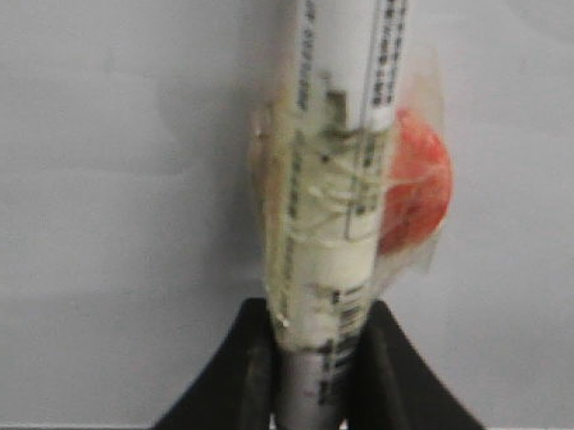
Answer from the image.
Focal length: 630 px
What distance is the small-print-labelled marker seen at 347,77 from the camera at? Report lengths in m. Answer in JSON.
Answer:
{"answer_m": 0.089}
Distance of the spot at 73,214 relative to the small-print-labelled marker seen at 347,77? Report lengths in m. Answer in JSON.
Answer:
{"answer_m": 0.080}
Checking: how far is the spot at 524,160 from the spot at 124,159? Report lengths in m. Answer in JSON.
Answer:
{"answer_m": 0.085}
